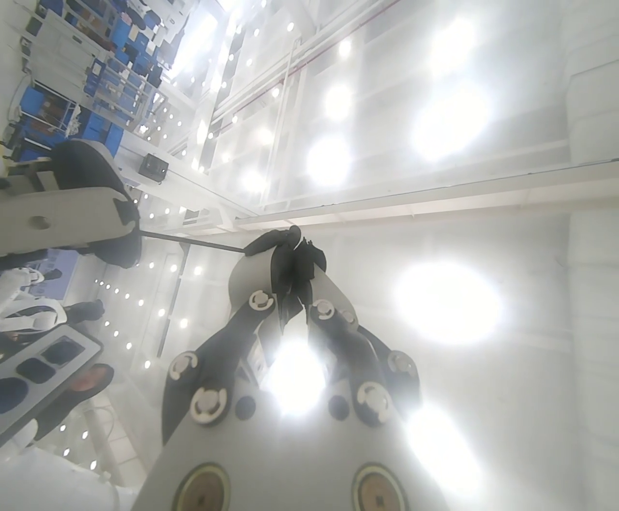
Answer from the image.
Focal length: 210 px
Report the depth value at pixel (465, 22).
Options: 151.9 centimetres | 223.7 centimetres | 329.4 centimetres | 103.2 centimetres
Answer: 223.7 centimetres
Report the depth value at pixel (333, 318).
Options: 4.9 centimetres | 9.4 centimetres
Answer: 9.4 centimetres
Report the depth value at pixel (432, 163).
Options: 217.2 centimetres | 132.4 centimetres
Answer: 217.2 centimetres
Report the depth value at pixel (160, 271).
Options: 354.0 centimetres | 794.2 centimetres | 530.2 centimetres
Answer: 530.2 centimetres
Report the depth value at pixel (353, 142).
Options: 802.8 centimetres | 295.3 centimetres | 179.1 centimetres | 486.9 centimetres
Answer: 295.3 centimetres
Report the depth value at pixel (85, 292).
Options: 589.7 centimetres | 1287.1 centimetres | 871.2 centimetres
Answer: 589.7 centimetres
